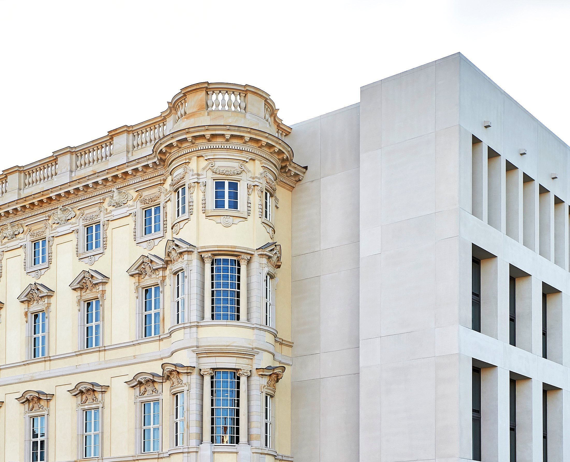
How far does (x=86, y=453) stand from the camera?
3766 cm

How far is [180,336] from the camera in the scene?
3475 centimetres

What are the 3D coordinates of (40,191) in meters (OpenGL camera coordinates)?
(-11.15, 1.82, -42.41)

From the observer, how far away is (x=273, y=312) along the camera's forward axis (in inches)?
1438

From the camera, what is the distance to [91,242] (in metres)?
40.1

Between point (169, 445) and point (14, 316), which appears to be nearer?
point (169, 445)

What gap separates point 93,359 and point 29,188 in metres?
9.51

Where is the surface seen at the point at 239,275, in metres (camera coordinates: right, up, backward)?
(-1.71, -1.68, -35.44)

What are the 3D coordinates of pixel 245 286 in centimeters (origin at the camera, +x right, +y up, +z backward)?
(-150, -210, -3528)

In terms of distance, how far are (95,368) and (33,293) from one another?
5.41 m

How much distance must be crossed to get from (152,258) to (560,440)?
59.5ft

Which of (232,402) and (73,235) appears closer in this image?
(232,402)

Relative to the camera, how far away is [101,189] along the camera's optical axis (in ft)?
131

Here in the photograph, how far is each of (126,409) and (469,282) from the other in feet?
46.8

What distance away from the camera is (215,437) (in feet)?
111

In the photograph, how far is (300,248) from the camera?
38812mm

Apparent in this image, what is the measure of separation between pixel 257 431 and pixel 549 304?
48.6 feet

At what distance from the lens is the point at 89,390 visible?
124ft

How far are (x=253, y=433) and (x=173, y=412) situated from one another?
323 cm

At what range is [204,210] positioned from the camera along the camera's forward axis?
116 ft

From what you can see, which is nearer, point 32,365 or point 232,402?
point 232,402
